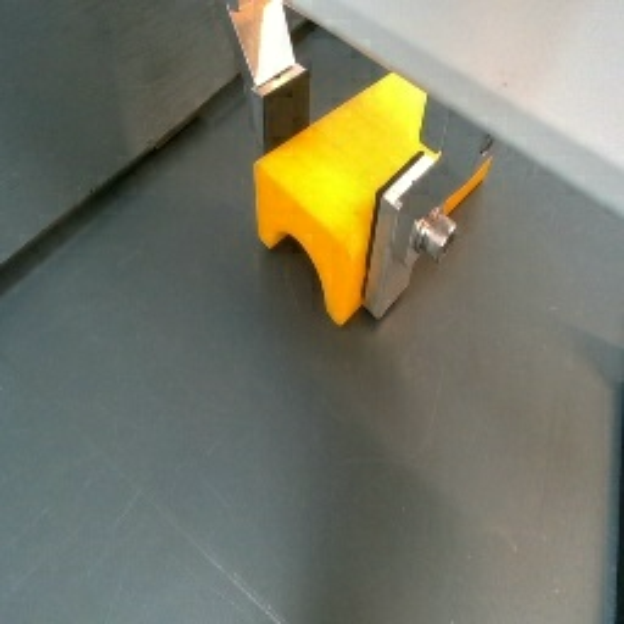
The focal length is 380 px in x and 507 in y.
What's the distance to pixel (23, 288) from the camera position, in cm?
Its depth is about 14.9 centimetres.

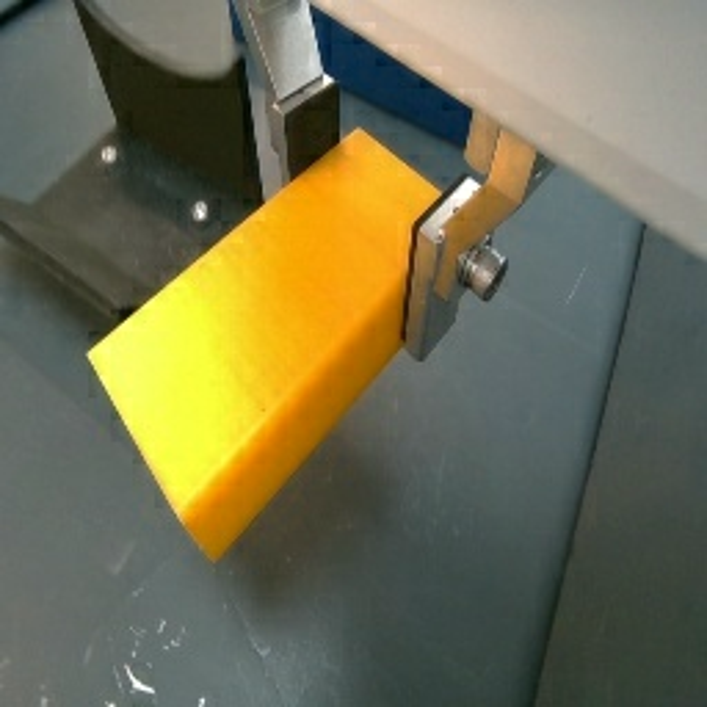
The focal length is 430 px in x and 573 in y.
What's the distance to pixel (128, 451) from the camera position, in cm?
Its depth is about 20.2 centimetres.

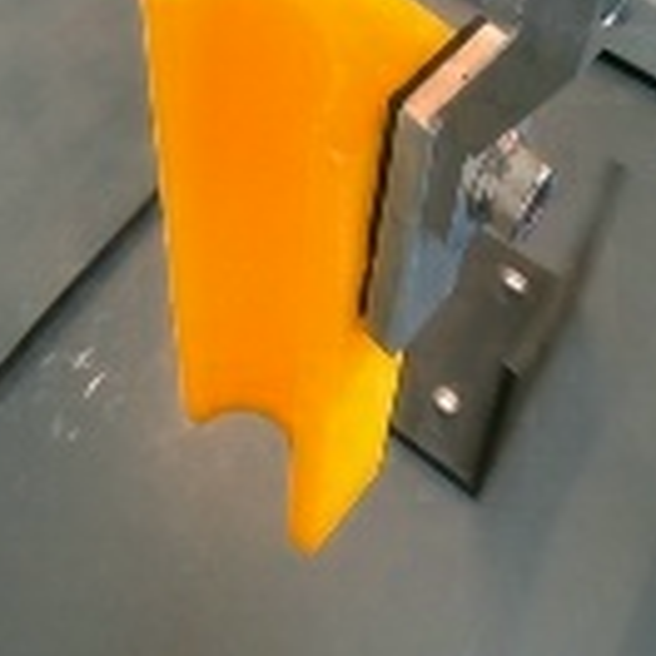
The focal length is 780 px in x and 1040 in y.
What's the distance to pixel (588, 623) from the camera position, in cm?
Its depth is about 35.4 centimetres.

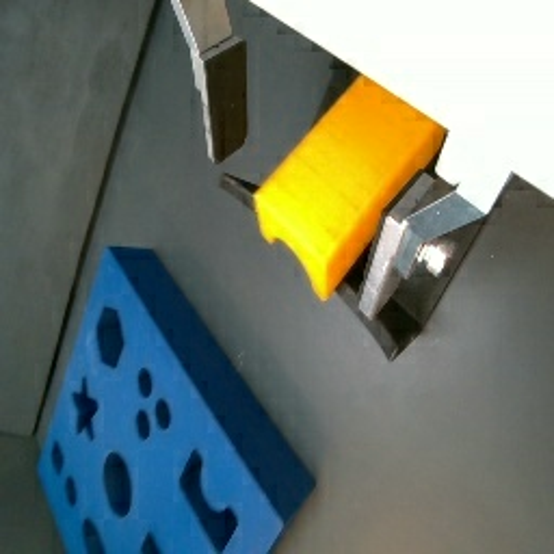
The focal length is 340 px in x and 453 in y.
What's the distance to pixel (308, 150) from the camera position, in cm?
Its depth is about 17.2 centimetres.

